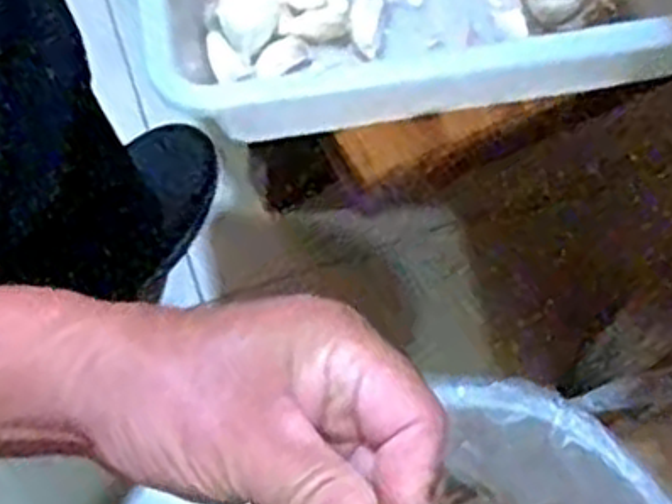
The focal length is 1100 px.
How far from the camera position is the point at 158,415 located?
32.1 cm

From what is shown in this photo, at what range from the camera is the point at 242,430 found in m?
0.31

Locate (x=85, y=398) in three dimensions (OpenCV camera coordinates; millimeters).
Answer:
(-73, 43, 329)

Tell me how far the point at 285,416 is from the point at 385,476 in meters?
0.03

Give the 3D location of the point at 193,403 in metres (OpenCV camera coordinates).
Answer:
(-0.040, 0.043, 0.316)

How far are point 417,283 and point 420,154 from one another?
0.44 meters

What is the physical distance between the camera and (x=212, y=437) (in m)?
0.31

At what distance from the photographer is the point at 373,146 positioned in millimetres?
495

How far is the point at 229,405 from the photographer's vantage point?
12.36 inches

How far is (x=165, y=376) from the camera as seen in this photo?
1.052ft

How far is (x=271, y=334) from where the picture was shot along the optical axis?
0.32m

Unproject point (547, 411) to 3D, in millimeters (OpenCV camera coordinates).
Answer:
(113, 85, 584)

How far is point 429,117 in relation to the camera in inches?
19.48

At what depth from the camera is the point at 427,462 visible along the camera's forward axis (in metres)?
0.31

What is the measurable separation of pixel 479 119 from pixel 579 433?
19.2 centimetres

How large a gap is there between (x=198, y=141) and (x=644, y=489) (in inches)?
19.49
